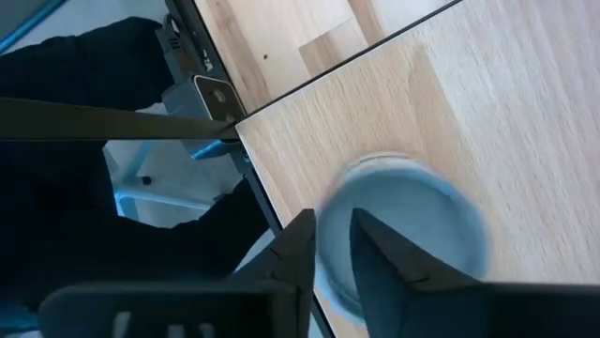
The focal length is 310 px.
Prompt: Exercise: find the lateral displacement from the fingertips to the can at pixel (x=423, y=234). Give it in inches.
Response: Right by 1.9 inches.

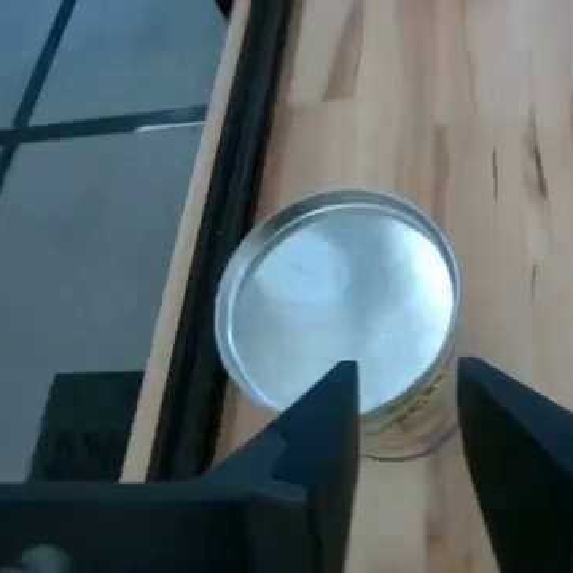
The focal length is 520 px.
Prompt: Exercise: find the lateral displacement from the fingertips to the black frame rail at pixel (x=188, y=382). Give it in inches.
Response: Left by 3.5 inches.

